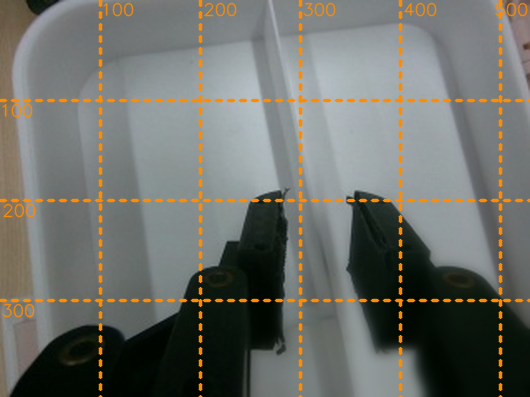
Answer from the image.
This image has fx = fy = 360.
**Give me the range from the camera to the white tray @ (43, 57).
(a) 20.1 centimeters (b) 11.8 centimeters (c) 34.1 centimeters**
b

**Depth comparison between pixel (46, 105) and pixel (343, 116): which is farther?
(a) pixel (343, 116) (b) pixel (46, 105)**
a

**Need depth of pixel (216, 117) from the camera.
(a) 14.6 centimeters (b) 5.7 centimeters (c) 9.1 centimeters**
a

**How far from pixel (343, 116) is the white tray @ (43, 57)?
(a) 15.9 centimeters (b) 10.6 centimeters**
b

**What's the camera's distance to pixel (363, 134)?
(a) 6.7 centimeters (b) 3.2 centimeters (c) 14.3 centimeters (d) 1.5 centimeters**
c

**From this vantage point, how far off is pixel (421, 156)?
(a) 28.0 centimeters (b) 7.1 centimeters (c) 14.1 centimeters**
c

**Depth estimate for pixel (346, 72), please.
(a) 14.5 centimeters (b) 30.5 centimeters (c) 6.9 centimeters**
a

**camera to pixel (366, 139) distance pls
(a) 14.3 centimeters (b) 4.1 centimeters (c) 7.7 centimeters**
a

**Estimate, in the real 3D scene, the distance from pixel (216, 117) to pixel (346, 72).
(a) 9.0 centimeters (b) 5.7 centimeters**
b

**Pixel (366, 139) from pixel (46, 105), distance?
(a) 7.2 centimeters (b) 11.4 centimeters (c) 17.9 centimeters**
b

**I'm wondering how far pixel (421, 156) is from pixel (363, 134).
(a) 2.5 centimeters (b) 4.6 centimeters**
a

